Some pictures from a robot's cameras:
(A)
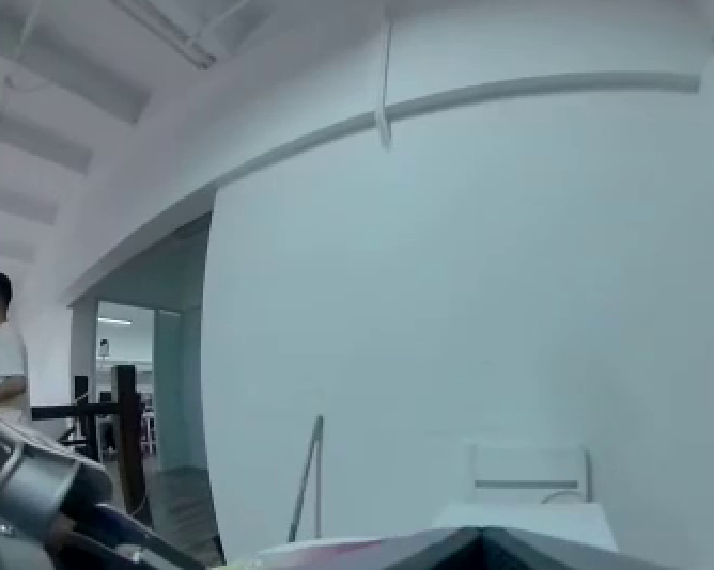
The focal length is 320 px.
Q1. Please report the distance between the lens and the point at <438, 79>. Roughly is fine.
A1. 4 ft

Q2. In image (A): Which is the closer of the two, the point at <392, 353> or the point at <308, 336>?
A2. the point at <392, 353>

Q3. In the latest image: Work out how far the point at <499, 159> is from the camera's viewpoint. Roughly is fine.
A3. 3 ft

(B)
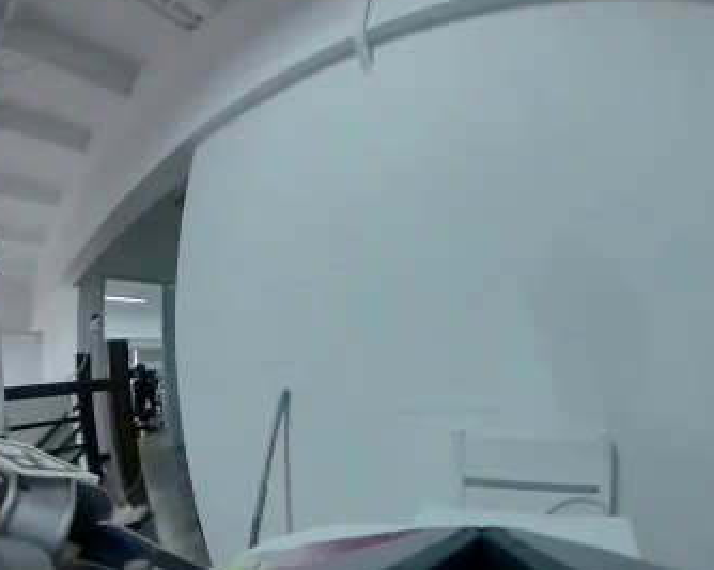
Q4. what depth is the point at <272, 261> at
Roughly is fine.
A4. 4 ft

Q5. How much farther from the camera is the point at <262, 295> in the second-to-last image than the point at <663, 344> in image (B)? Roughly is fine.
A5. 3 ft

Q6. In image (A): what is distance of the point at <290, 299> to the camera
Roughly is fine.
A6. 5 ft

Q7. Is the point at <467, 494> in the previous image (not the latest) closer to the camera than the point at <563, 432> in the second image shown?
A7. no

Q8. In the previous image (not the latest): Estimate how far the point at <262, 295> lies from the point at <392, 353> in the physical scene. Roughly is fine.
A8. 2 ft

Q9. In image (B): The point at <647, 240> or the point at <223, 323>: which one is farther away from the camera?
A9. the point at <223, 323>

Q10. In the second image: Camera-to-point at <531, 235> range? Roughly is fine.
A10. 2 ft

